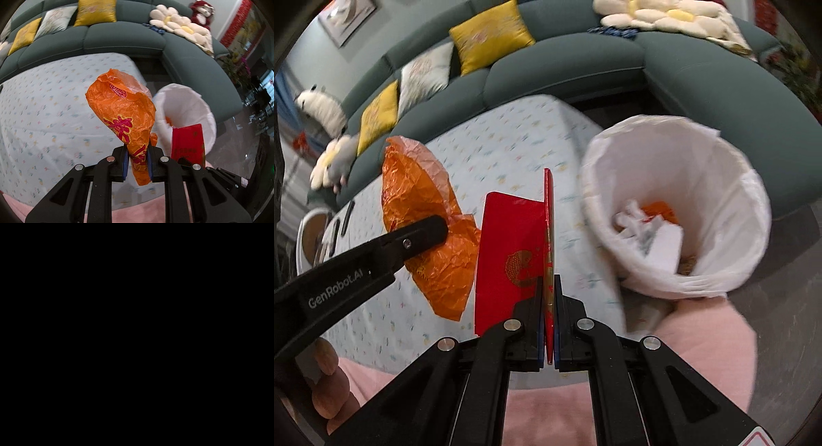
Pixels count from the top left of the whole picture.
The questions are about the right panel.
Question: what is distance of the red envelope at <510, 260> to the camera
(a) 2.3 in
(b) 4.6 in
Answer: b

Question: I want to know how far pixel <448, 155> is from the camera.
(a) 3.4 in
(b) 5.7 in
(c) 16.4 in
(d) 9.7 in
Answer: c

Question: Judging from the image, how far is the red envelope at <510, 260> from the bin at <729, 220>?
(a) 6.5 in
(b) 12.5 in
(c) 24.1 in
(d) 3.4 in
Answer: b

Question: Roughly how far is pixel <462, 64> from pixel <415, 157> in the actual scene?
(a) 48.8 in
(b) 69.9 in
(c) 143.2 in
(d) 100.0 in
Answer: a

